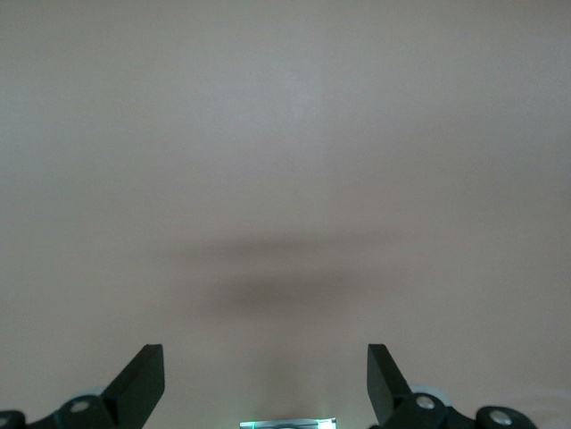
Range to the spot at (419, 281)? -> approximately 64 centimetres
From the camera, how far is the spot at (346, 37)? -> approximately 56 centimetres
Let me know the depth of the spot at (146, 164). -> approximately 60 centimetres
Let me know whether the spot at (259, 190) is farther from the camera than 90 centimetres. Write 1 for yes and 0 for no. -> 0
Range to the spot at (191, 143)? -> approximately 59 centimetres
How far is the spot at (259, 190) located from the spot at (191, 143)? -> approximately 14 centimetres
